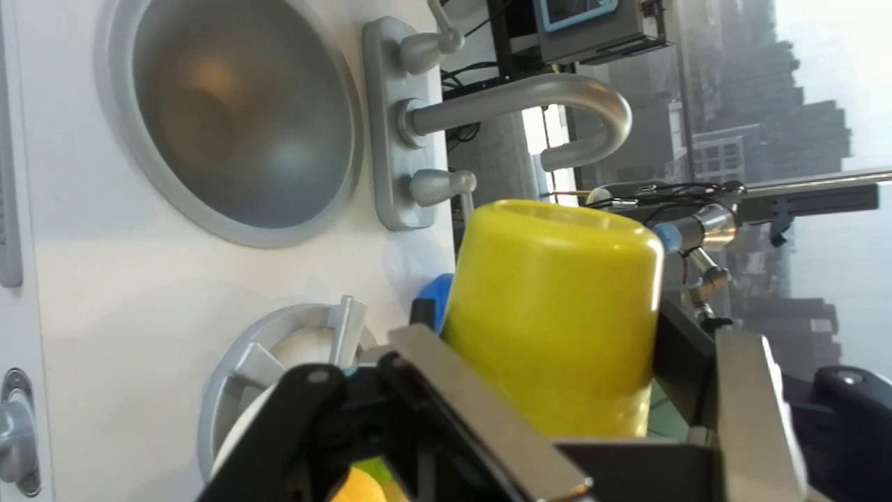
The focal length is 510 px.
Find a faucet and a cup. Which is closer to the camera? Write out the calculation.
Faucet: pixel (516, 104), depth ≈ 33.2 cm
Cup: pixel (557, 307), depth ≈ 11.9 cm
Depths: 11.9 < 33.2
Answer: cup
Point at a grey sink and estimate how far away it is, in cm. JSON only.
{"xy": [244, 132], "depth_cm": 29.7}
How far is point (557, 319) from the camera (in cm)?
11.9
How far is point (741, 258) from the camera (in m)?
3.260
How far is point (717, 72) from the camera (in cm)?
298.2
